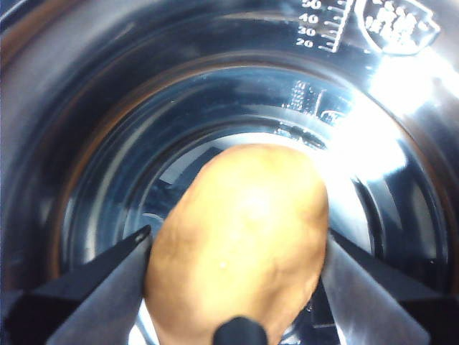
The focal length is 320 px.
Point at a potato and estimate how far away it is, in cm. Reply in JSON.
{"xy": [239, 236], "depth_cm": 9.7}
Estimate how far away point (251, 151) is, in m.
0.109
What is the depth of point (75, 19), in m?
0.115
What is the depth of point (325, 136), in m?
0.169
